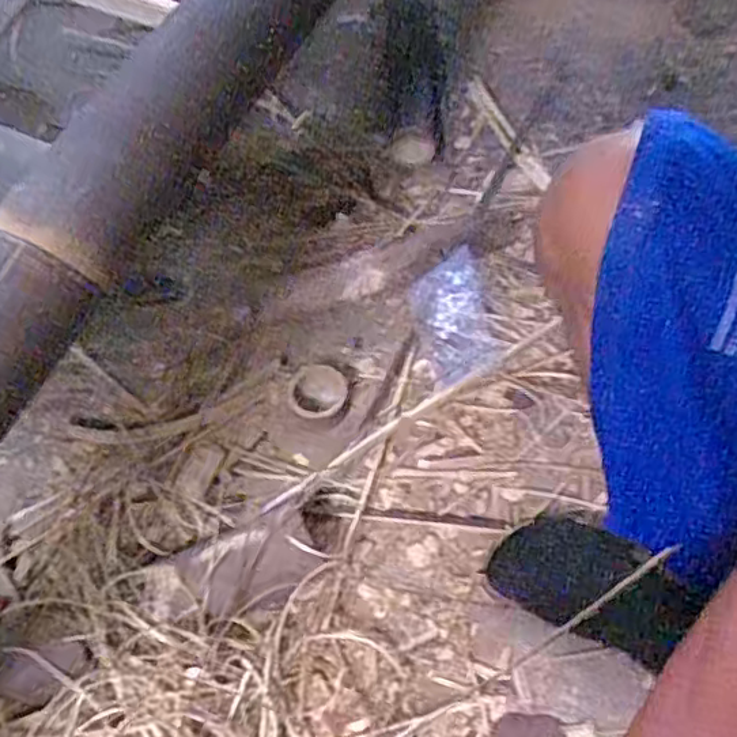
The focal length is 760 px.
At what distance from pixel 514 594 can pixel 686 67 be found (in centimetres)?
69.2

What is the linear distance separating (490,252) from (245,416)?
1.048 ft

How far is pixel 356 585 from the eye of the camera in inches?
28.05

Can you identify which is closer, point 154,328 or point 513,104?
point 154,328

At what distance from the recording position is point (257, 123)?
951 millimetres

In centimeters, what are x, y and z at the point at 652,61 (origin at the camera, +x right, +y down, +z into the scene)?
(34.5, -37.3, 92.0)

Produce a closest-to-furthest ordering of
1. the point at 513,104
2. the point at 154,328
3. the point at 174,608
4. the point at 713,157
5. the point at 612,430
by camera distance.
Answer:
the point at 713,157 < the point at 612,430 < the point at 174,608 < the point at 154,328 < the point at 513,104

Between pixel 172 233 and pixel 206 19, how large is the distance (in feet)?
1.558

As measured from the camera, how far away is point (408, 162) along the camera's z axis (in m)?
0.904

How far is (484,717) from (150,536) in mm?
349

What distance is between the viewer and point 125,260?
87.0 centimetres

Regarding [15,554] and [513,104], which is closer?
[15,554]

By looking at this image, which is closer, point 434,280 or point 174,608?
point 174,608

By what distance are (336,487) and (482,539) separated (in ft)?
0.489

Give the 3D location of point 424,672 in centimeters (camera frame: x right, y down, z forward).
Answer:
(5.0, 27.0, 67.2)

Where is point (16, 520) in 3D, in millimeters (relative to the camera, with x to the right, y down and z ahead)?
(-352, 152, 757)

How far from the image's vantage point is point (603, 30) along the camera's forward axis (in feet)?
3.368

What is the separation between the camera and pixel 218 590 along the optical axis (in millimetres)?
659

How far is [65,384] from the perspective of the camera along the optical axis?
82.4 cm

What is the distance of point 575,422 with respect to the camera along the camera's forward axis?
755 millimetres

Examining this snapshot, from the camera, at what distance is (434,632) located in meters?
0.687

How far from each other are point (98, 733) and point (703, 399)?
53.3 centimetres

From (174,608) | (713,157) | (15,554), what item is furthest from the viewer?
(15,554)
